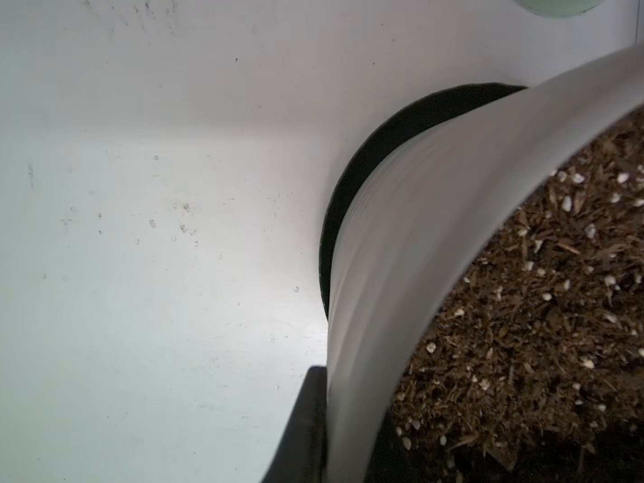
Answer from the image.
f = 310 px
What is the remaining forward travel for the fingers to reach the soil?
around 3.1 centimetres
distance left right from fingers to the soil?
right 10.4 centimetres
